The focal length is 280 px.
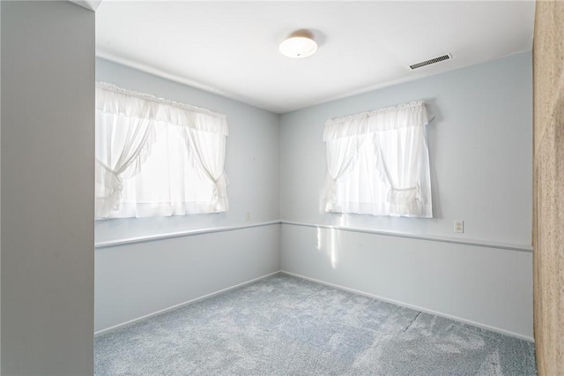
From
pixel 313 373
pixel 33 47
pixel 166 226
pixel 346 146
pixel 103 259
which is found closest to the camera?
pixel 33 47

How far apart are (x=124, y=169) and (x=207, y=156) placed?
0.99m

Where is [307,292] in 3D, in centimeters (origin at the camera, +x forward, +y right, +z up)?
(358, 32, -135)

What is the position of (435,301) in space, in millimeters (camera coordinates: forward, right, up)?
(2936, 1630, -1200)

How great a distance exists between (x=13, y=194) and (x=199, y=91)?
2637 mm

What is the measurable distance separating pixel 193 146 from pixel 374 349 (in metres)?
2.75

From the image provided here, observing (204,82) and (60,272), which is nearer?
(60,272)

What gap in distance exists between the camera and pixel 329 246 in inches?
151

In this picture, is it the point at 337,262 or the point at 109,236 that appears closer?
the point at 109,236

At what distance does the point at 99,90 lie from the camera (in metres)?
2.53

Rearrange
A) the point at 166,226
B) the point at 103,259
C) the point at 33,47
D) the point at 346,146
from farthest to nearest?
the point at 346,146
the point at 166,226
the point at 103,259
the point at 33,47

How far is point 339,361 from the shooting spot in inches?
85.0

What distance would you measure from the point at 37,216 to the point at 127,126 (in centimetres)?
187

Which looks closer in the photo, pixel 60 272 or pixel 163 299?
pixel 60 272

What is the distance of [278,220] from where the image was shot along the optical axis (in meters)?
4.46

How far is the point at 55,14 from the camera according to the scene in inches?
45.5

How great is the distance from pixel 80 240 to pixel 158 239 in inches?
72.4

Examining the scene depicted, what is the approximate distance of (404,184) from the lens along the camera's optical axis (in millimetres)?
3119

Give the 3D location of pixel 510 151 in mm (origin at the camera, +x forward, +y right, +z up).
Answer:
(2551, 2106, 337)

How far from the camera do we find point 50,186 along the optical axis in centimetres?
113

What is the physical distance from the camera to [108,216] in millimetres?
2574

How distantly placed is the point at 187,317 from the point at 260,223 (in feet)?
5.38

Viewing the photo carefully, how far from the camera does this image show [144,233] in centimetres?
288
